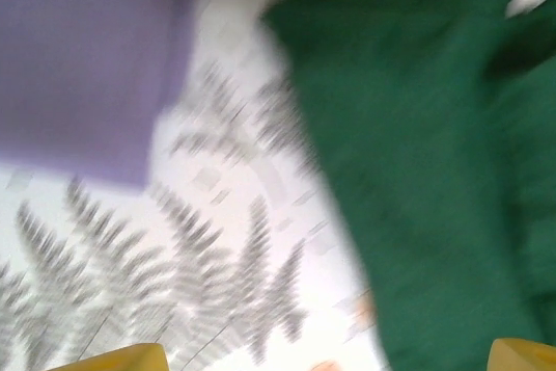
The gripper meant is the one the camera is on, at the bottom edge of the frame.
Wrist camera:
1. From the wrist cam's point of view, where is the lilac t-shirt at (x=75, y=59) relative to the gripper's aim, horizontally and vertically?
A. right: 89 millimeters and up: 58 millimeters
B. right: 89 millimeters and down: 58 millimeters
C. left: 89 millimeters and down: 58 millimeters
D. left: 89 millimeters and up: 58 millimeters
D.
2. I need the approach-axis distance from the fingertips to the lilac t-shirt at (x=75, y=59).
A. 80 millimeters
B. 42 millimeters
A.
